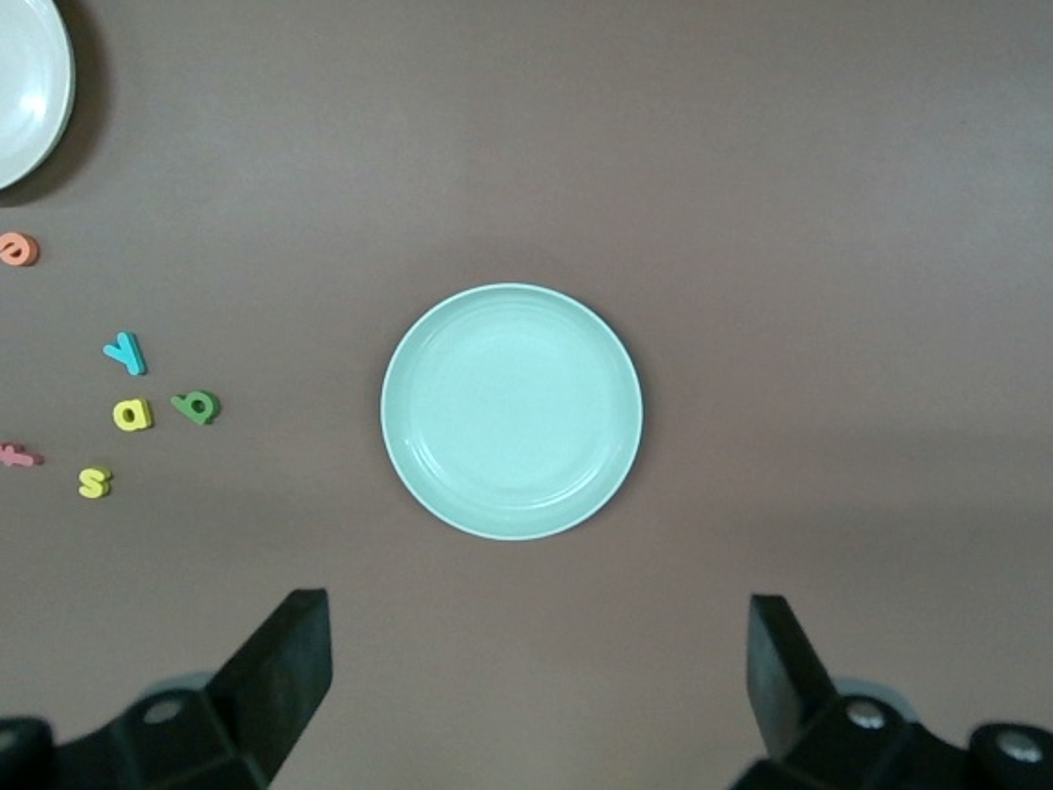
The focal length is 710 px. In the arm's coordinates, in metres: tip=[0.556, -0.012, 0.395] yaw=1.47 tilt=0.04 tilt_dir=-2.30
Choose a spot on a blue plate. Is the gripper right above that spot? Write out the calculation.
Blue plate: pixel (511, 390)
Where the gripper would land: (591, 382)
Offset right in the image ~ -0.063 m
Offset up in the image ~ -0.006 m
Image right, in the arm's axes = (cos(yaw), sin(yaw)) = (cos(1.47), sin(1.47)) = (0.101, 0.995)
Image up, in the arm's axes = (-sin(yaw), cos(yaw)) = (-0.995, 0.101)
Move = offset right * image right + offset up * image up = -0.063 * (0.101, 0.995) + (-0.006) * (-0.995, 0.101) = (0.000, -0.063) m
Target = tip + move = (0.556, -0.012) + (0.000, -0.063) = (0.556, -0.075) m
Distance to move = sqrt(0.000**2 + (-0.063)**2) = 0.063 m
Lined up (within 0.02 m)? 0.063 >= 0.02, so no
